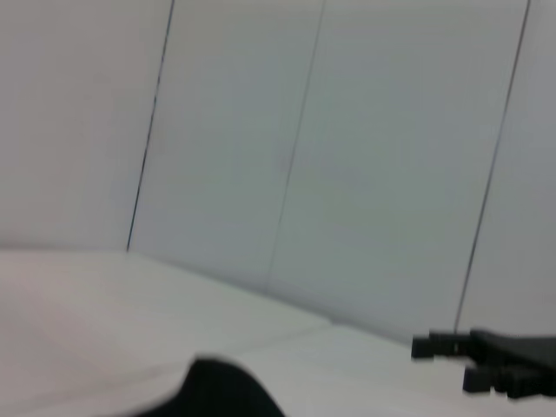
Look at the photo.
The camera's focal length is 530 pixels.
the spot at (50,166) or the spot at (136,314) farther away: the spot at (50,166)
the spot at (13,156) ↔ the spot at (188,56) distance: 405 millimeters
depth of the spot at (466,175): 854 millimeters
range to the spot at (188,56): 1135 millimeters
